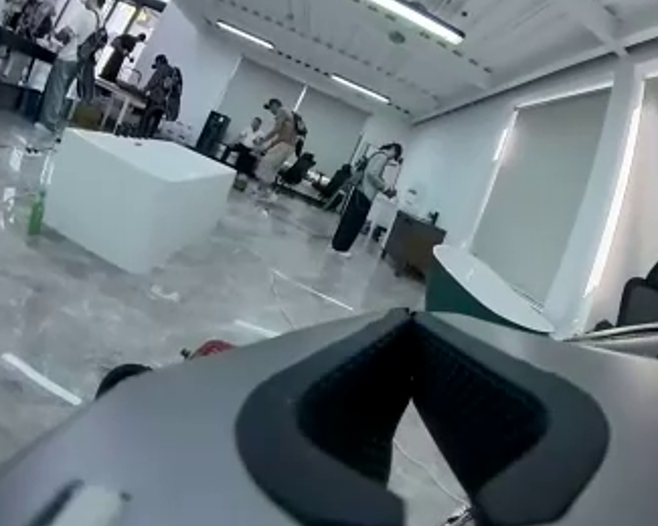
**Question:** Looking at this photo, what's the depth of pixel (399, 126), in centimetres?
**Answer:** 468.3 centimetres

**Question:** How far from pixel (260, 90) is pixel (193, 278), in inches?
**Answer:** 158.5 inches

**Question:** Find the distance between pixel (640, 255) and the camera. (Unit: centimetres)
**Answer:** 137.8 centimetres

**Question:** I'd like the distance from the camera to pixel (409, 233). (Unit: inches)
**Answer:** 149.6 inches

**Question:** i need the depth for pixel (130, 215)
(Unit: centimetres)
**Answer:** 158.5 centimetres

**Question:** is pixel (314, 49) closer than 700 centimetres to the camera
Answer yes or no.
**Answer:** Yes

